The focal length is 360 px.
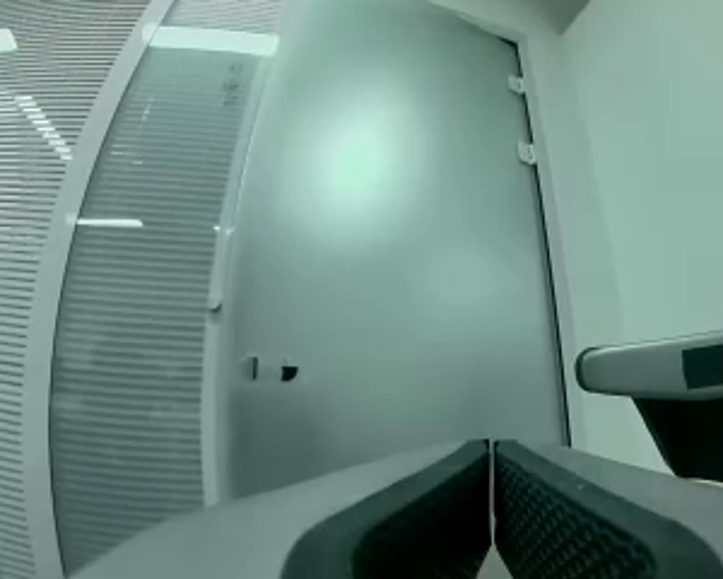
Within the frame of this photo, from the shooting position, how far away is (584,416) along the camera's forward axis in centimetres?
86.7

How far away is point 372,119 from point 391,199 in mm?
259

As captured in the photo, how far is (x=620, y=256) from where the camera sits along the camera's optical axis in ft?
3.074

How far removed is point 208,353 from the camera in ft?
2.635

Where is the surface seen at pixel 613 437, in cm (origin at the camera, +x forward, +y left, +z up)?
(82.7, -68.0, -44.6)

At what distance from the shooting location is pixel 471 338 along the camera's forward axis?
88.5 cm

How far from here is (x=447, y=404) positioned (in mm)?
836

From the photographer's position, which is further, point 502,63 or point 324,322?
point 502,63

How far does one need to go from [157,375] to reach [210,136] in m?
0.586

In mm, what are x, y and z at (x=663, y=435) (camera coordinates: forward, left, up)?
(164, -177, -97)

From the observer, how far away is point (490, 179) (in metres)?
1.014

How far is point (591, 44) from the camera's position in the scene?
41.79 inches

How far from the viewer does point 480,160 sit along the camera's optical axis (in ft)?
3.367

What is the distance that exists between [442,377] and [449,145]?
2.195ft

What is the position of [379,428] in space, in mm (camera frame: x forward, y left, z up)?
(804, -30, -308)

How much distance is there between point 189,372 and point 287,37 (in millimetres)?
973

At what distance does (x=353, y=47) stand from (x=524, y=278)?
0.909 metres

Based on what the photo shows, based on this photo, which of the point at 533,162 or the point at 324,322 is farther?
the point at 533,162

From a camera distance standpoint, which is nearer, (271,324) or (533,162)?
(271,324)

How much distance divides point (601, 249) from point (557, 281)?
23.6cm

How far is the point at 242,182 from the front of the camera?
90.5 cm
